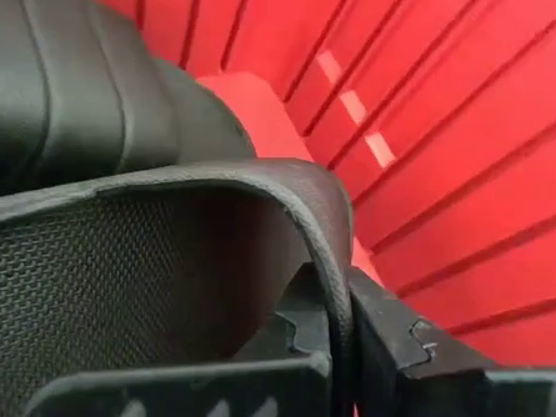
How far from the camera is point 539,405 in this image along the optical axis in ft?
0.114

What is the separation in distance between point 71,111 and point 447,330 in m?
0.215

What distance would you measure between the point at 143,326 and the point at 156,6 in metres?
0.181

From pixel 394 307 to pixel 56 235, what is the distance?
9.2cm

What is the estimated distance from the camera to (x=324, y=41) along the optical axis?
0.247 metres

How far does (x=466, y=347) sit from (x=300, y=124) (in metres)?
0.242

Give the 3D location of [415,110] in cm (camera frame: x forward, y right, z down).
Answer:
(20.5, 7.1, -5.0)

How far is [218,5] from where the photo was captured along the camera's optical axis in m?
0.242

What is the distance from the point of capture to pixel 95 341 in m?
0.122

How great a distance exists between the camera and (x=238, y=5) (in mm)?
247

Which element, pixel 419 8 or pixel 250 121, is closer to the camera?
pixel 419 8

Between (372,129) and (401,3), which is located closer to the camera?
(401,3)

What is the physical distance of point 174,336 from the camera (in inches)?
5.33

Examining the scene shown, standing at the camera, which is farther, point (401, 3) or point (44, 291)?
point (401, 3)

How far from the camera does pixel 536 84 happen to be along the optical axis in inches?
6.01

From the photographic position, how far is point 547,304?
0.172 meters

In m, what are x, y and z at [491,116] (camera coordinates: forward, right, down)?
(0.171, 0.093, -0.040)

